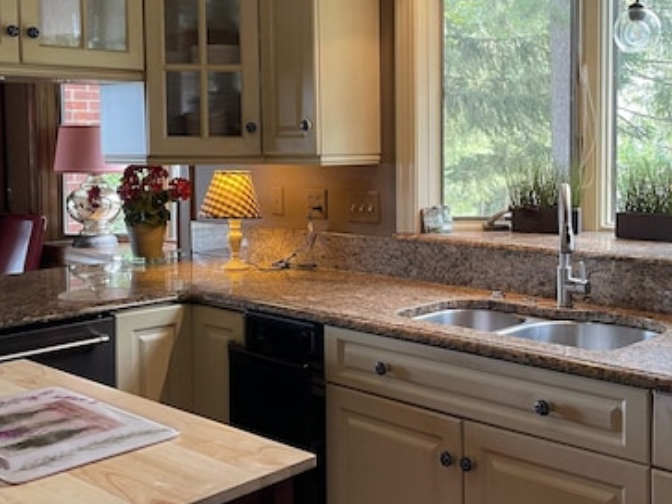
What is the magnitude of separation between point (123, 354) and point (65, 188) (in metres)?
2.93

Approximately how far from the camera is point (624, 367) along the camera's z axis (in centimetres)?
189

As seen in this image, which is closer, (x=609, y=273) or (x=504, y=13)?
(x=609, y=273)

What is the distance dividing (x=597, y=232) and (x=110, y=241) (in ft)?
9.57

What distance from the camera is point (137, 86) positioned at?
3343 millimetres

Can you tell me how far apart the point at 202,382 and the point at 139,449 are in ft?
4.89

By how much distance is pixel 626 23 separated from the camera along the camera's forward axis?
112 inches

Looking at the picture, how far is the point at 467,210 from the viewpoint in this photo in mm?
3257

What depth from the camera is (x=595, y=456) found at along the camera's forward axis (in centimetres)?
196

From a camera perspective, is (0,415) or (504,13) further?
(504,13)

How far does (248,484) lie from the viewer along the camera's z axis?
1387 mm

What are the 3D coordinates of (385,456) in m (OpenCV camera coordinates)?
(0.14, 0.55, 2.45)

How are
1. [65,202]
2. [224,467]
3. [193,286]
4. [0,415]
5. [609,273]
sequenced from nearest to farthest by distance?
[224,467] → [0,415] → [609,273] → [193,286] → [65,202]

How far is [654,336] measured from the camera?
232cm

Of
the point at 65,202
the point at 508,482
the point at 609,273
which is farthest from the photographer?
the point at 65,202

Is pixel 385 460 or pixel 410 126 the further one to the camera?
pixel 410 126

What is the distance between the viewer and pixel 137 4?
3250mm

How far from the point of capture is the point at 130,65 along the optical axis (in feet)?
10.7

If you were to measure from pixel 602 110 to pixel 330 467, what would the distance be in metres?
1.49

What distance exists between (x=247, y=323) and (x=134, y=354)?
380mm

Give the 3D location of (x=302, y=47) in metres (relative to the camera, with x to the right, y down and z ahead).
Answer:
(-0.12, -0.71, 3.08)

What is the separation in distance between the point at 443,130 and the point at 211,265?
104 cm

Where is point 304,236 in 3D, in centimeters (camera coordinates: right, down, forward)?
(-12, -6, 349)
